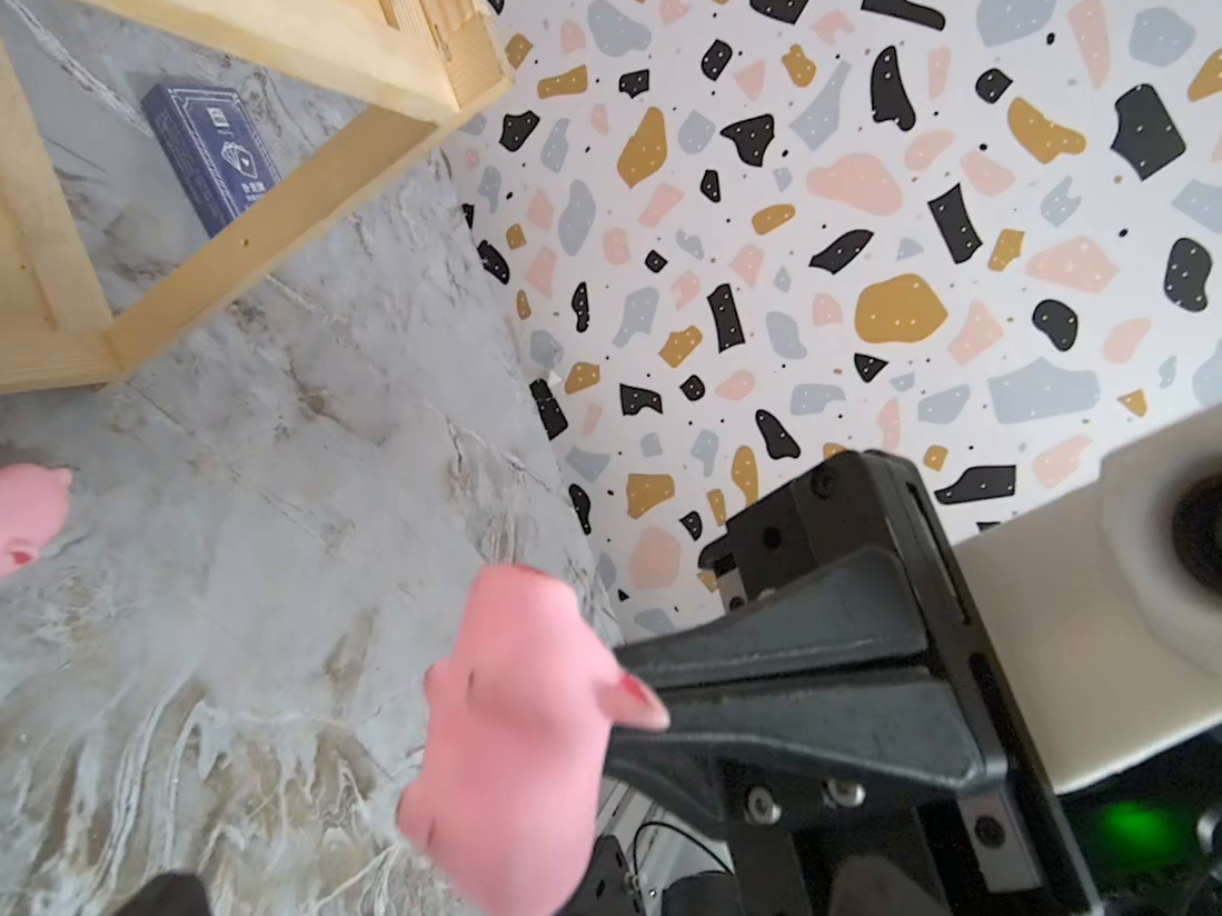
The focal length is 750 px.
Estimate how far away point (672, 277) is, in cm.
67.1
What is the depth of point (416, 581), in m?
0.47
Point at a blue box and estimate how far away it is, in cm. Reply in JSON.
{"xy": [196, 119], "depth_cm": 40.9}
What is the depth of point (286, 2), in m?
0.17
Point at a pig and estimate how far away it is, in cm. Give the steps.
Location: (529, 688)
Edge pixels: (427, 702), (597, 796)
Span in the image = sqrt((597 - 427)^2 + (796 - 702)^2) = 194 px
True span: about 2.8 cm
Distance = focal length * true span / span in the image = 750 * 2.8 / 194 = 10.8 cm
